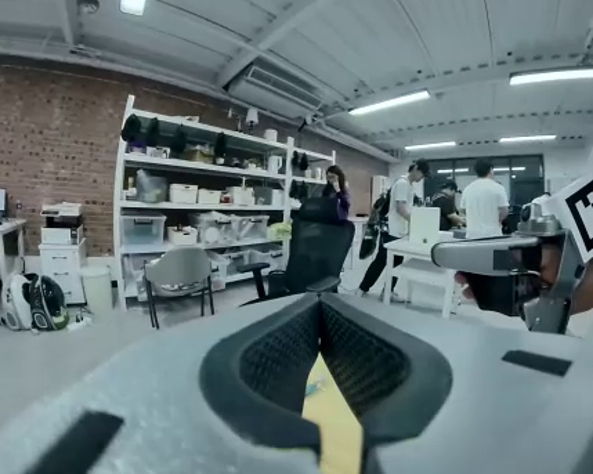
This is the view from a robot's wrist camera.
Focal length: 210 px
(1) I want to know how far the spot at (322, 252) is from the spot at (325, 210). Give it in meters. Answer in JSON.
Solution: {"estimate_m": 0.28}
(2) Work out whether the spot at (295, 288) or the spot at (238, 198) is the more distant one. Answer in JSON.
Solution: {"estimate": "spot at (238, 198)"}
(3) Range to the spot at (322, 252) in meters? Answer in JSON.
Solution: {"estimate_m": 1.41}
(4) For the spot at (325, 210) and the spot at (324, 97), whose distance to the camera is larger? Answer in JSON.
Solution: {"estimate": "spot at (324, 97)"}
(5) How far into the scene is the spot at (172, 201), counting from the camera in meters? Answer in JSON.
Solution: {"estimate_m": 2.00}
(6) camera to the spot at (458, 93) distance pls
Give it in meters. Answer in JSON.
Solution: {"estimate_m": 2.19}
